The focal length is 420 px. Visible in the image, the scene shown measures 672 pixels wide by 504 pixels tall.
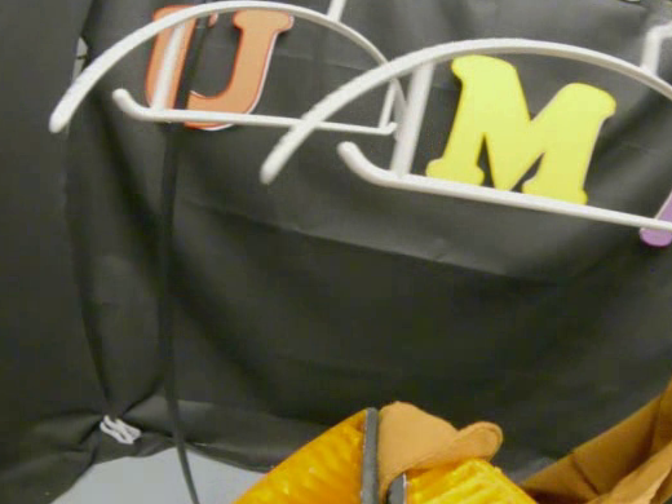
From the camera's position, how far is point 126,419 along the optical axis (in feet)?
3.417

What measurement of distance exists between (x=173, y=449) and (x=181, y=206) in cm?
91.5

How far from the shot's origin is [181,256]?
2.742ft

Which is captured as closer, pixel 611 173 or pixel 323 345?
pixel 611 173

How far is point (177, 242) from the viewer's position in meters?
0.824

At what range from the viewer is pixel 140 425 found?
42.04 inches

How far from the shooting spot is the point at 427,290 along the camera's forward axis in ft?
2.545

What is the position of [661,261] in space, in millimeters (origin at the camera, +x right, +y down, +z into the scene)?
(680, 34, 677)

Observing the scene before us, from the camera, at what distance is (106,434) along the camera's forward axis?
3.296 ft

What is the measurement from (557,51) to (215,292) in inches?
32.17

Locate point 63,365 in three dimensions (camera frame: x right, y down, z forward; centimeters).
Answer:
(-69.0, 32.4, 83.7)

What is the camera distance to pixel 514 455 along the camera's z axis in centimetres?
95.5

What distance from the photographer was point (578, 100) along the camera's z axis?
0.597 meters

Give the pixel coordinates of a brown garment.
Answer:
(644,451)

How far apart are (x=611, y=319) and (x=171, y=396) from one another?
86.4cm

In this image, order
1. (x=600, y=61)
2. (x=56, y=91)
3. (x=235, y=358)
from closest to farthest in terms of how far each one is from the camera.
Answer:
(x=600, y=61) → (x=56, y=91) → (x=235, y=358)

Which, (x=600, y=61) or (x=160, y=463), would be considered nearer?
(x=600, y=61)

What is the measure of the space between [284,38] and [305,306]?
59.7 centimetres
